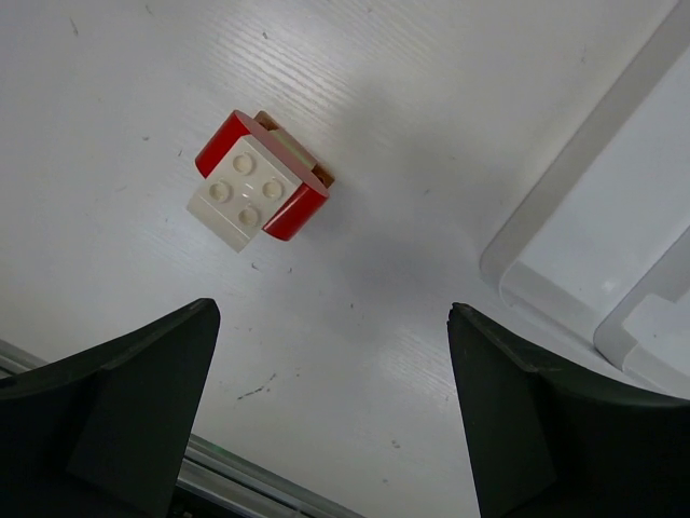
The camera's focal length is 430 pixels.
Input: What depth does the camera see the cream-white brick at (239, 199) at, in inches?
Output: Somewhere near 7.2 in.
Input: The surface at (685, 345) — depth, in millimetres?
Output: The depth is 312 mm.
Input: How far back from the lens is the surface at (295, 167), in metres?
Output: The surface at (295, 167) sits about 0.201 m away.
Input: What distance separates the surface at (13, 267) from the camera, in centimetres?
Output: 31.0 cm, roughly.
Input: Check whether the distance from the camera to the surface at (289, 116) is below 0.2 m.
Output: No.
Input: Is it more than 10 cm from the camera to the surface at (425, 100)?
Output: Yes.
